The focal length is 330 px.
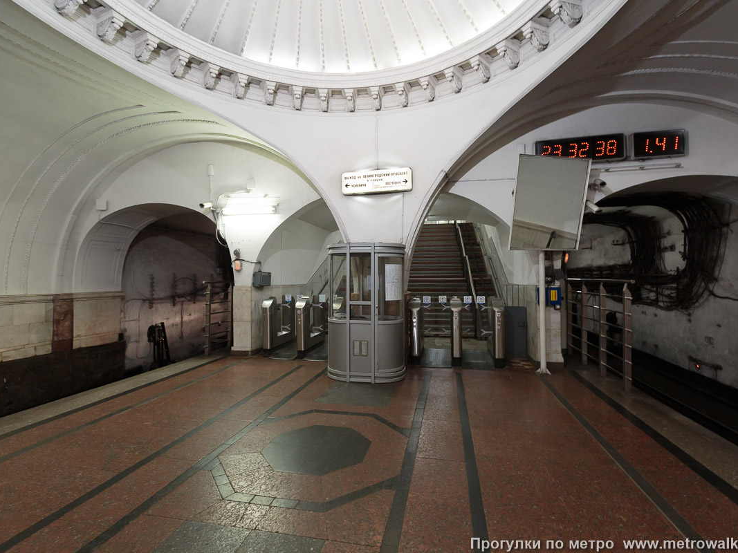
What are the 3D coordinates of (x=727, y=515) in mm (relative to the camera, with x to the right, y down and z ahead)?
(2609, 1740, 2385)

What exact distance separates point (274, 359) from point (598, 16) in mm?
7641

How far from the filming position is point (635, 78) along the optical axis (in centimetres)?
496

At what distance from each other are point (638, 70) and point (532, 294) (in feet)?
12.8

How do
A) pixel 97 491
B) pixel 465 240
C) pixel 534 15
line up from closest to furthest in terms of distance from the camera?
pixel 97 491, pixel 534 15, pixel 465 240

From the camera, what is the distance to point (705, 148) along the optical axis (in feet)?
18.0

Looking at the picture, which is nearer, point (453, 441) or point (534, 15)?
point (453, 441)

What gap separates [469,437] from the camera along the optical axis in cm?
364

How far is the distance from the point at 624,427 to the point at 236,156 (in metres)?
8.21

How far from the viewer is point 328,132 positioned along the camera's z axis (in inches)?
243

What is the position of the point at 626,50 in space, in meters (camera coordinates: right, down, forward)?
(3.41, -2.99, 4.35)

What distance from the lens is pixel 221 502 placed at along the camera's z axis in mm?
2588

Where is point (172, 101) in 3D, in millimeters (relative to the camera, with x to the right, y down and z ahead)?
(-3293, -2929, 5652)

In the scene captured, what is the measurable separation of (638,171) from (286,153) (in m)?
6.29

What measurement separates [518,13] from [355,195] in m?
3.53

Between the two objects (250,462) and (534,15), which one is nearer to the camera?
(250,462)

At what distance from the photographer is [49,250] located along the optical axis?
7252 mm

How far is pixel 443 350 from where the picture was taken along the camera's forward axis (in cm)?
789

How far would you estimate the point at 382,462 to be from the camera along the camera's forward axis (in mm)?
3162

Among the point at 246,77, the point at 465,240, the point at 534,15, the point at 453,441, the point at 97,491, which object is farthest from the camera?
the point at 465,240

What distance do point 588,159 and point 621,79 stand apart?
4.68ft

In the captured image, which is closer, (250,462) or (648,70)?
(250,462)

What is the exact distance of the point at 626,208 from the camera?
335 inches
